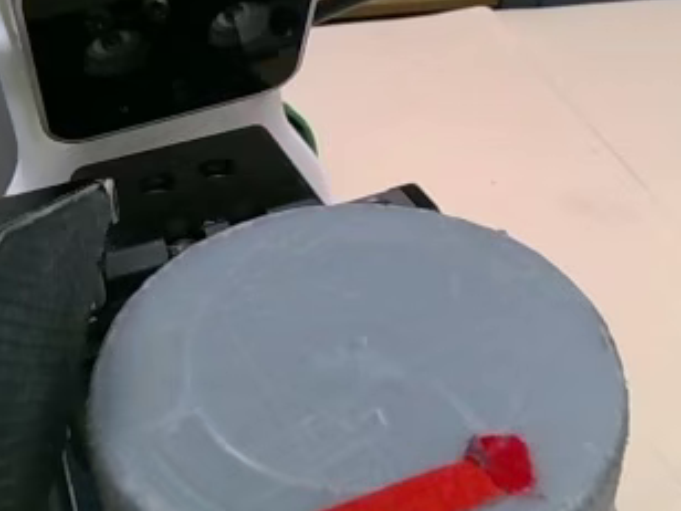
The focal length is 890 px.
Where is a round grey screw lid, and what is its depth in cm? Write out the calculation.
Location: (357, 425)
Endpoints: (91, 435), (624, 435)
Size in pixels = 624 - 91 = 533 px
Physical size ≈ 4.4 cm
Distance from the camera = focal length × physical size / size in pixels = 890 × 4.4 / 533 = 7.3 cm
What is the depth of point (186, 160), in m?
0.148
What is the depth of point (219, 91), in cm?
13.6
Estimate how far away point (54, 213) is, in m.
0.081
